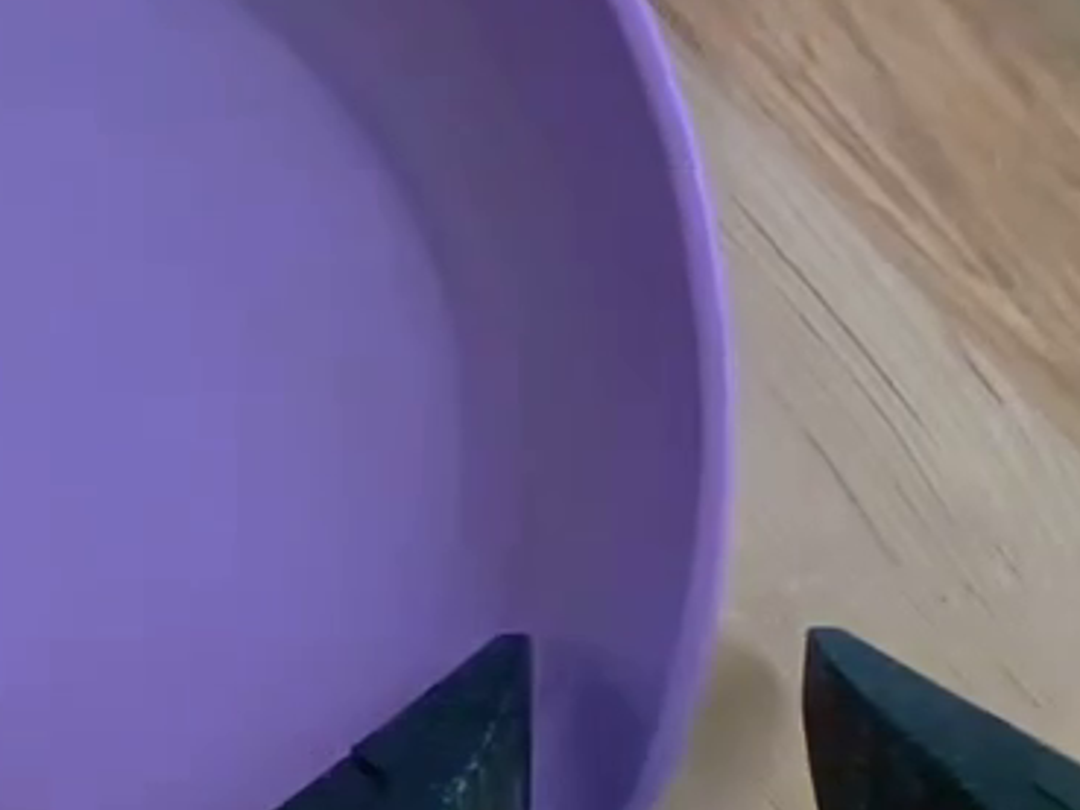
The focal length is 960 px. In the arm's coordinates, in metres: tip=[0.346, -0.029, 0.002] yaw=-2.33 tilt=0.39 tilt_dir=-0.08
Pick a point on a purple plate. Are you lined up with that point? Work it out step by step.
Purple plate: at (177, 349)
Spot straight below the gripper: (676, 670)
Offset right in the image: about -0.069 m
Offset up in the image: about 0.039 m
Image right, in the arm's axes = (cos(yaw), sin(yaw)) = (cos(-2.33), sin(-2.33)) = (-0.688, -0.725)
Image up, in the arm's axes = (-sin(yaw), cos(yaw)) = (0.725, -0.688)
Move = offset right * image right + offset up * image up = -0.069 * (-0.688, -0.725) + 0.039 * (0.725, -0.688) = (0.076, 0.023) m
New position = tip + move = (0.346, -0.029) + (0.076, 0.023) = (0.422, -0.006) m
Distance to move = sqrt(0.076^2 + 0.023^2) = 0.079 m
Lined up (within 0.02 m)? 0.079 >= 0.02, so no
